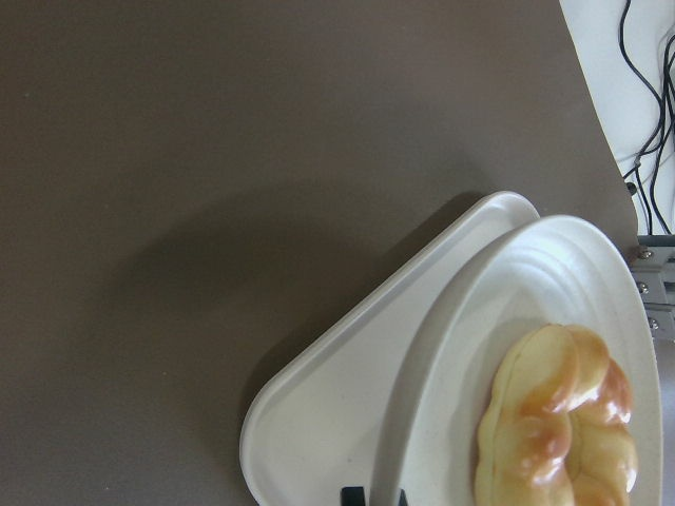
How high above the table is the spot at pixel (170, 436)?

About 0.0 centimetres

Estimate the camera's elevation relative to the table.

About 20.1 centimetres

